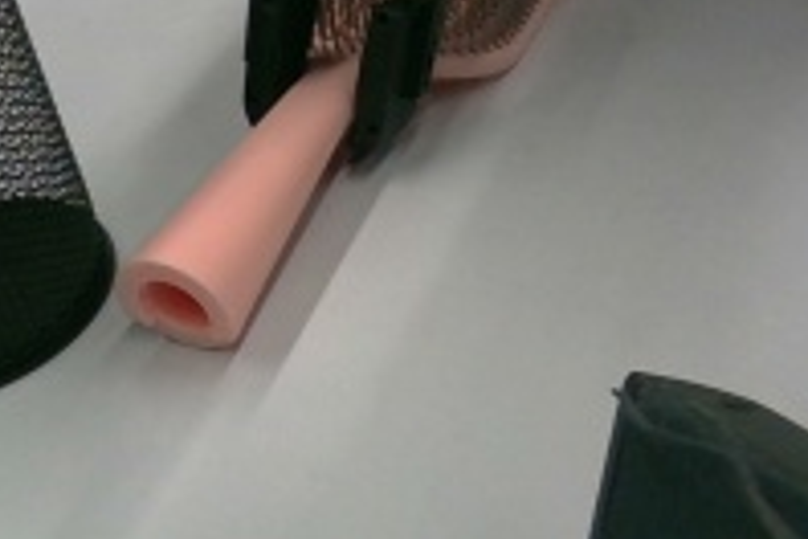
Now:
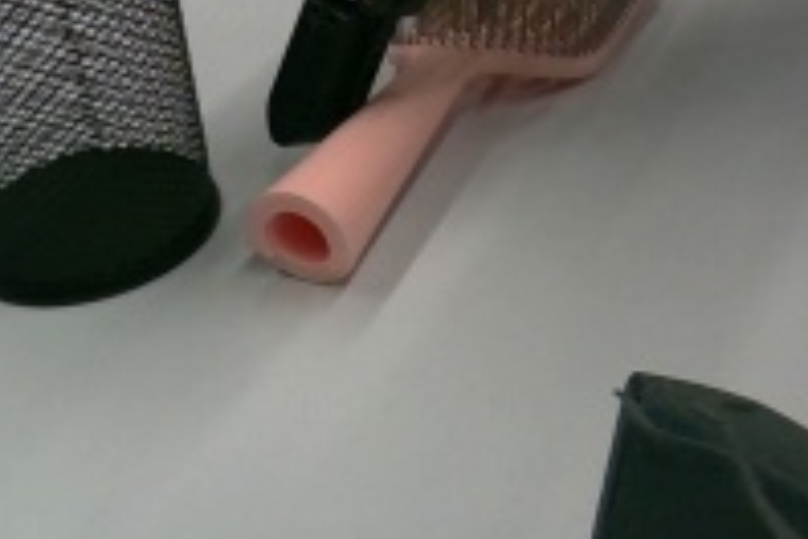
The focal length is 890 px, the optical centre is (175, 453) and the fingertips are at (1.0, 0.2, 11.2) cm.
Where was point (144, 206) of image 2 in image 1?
[27, 271]
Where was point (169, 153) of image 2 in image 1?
[50, 200]
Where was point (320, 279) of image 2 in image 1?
[208, 344]
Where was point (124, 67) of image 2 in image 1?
out of view
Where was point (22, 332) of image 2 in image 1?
out of view
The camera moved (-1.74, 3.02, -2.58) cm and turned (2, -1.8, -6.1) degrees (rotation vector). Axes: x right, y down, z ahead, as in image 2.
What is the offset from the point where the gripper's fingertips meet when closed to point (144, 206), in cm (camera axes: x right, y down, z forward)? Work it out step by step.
Match in image 1: (27, 271)
Lens distortion: small
Corrected for the turn = (27, 271) rotated by (-2, 1.8, 6.1) degrees = (75, 291)
Shift in y = 291 − 206 = 85 px
Pixels from centre = 291 − 453 = -162 px
Depth = (focal length × move down − pixels from centre × move ahead) ÷ shift = (890 × 3.02 − (-162) × (-2.58)) ÷ 85 = (2687.8 − 417.96) ÷ 85 = 2269.84 ÷ 85 = 26.7 cm
Right of the camera = (x − centre x) × depth ÷ focal length = (144 − 175) × 26.7 ÷ 890 = -0.9 cm
Down from the camera = (y − centre y) × depth ÷ focal length = (206 − 453) × 26.7 ÷ 890 = -7.4 cm
Offset = (right, down, depth) − fingertips = (-0.9, -7.4, 26.7) − (1.0, 0.2, 11.2) = (-1.9, -7.6, 15.5) cm
Between the fingers? no
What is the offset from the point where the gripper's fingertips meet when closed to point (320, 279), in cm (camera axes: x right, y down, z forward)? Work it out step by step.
Match in image 1: (208, 344)
Lens distortion: small
Corrected for the turn = (208, 344) rotated by (-2, 1.8, 6.1) degrees = (246, 381)
Shift in y = 381 − 279 = 102 px
Pixels from centre = 381 − 453 = -72 px
Depth = (focal length × move down − pixels from centre × move ahead) ÷ shift = (890 × 3.02 − (-72) × (-2.58)) ÷ 102 = (2687.8 − 185.76) ÷ 102 = 2502.04 ÷ 102 = 24.5 cm
Right of the camera = (x − centre x) × depth ÷ focal length = (320 − 175) × 24.5 ÷ 890 = 4.0 cm
Down from the camera = (y − centre y) × depth ÷ focal length = (279 − 453) × 24.5 ÷ 890 = -4.8 cm
Offset = (right, down, depth) − fingertips = (4.0, -4.8, 24.5) − (1.0, 0.2, 11.2) = (3.0, -5.0, 13.3) cm
Between the fingers? no
